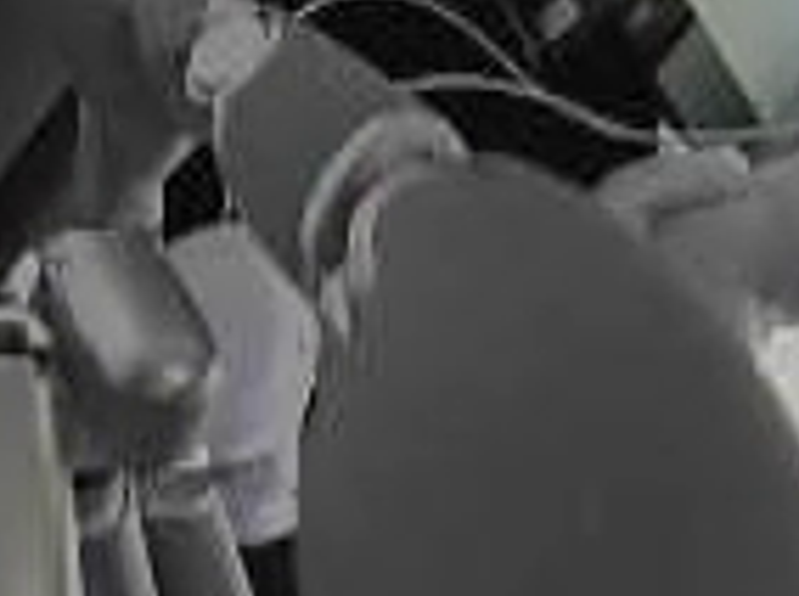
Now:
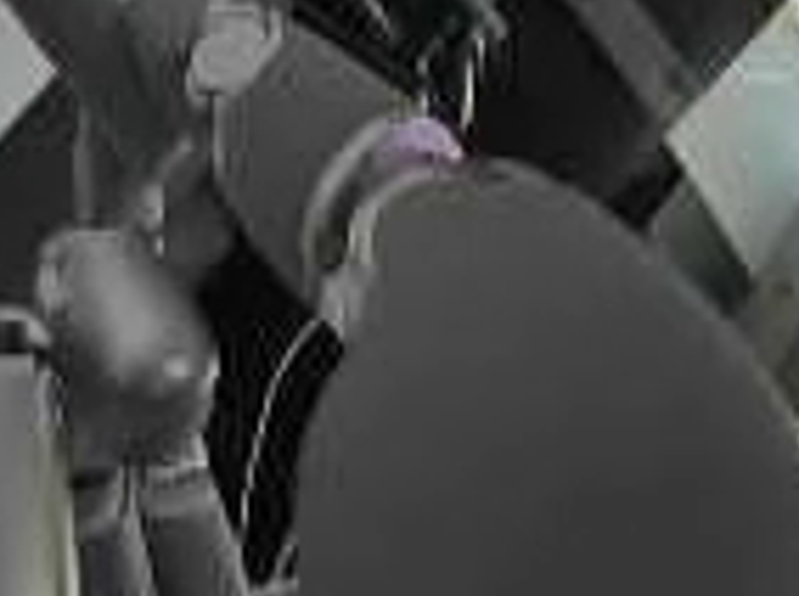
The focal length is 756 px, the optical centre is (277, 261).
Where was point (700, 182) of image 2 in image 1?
[707, 19]
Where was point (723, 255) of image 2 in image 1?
[730, 96]
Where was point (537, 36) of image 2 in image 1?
out of view
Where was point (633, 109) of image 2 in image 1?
out of view
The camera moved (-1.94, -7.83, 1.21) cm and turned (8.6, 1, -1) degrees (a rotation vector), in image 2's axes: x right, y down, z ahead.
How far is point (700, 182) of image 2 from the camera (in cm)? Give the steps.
Same point in image 1: (707, 19)
Lens distortion: too large to triangulate
Depth by eye ≈ 349.8 cm
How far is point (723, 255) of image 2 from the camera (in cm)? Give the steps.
Same point in image 1: (730, 96)
Lens distortion: too large to triangulate
Depth by eye ≈ 357.9 cm
